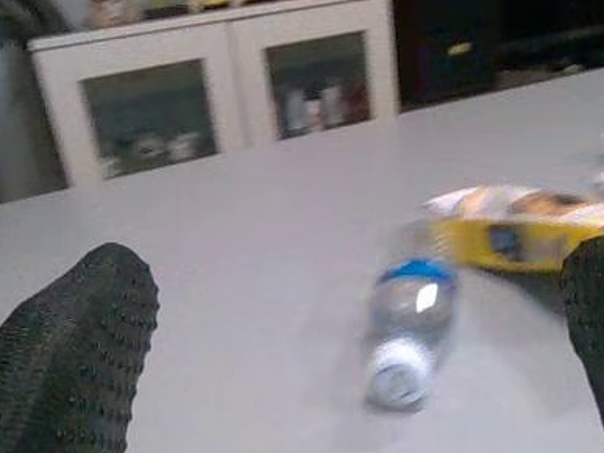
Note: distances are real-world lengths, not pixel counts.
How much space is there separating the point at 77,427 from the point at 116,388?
0.013 meters

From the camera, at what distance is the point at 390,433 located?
31.5 centimetres

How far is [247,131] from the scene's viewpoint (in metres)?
1.251

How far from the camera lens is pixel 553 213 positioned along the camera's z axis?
38.6 cm

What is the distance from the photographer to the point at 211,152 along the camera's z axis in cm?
124.7

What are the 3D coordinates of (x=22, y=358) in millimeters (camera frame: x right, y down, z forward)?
(-29, 14, 66)

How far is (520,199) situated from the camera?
1.396ft

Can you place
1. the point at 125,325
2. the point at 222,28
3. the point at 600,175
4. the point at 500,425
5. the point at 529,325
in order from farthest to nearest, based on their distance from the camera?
1. the point at 222,28
2. the point at 600,175
3. the point at 529,325
4. the point at 500,425
5. the point at 125,325

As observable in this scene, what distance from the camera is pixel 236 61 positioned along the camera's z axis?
1.198m

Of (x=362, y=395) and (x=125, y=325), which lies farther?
(x=362, y=395)

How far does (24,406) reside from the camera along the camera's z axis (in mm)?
61

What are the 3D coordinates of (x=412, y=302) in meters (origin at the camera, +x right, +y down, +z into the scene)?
(0.061, 0.043, 0.356)

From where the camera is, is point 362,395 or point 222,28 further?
point 222,28

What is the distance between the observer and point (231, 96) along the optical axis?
121.6cm

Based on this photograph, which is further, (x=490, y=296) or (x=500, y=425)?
(x=490, y=296)

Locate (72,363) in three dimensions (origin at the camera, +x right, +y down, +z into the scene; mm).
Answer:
(-26, 15, 71)

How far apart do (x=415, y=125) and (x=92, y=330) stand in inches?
33.09

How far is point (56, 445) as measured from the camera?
66 millimetres

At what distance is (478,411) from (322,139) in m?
0.599

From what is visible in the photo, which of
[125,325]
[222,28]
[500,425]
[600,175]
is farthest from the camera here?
[222,28]

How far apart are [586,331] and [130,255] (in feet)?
0.227

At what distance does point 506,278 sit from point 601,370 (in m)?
0.364

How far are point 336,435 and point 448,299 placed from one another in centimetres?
10.1
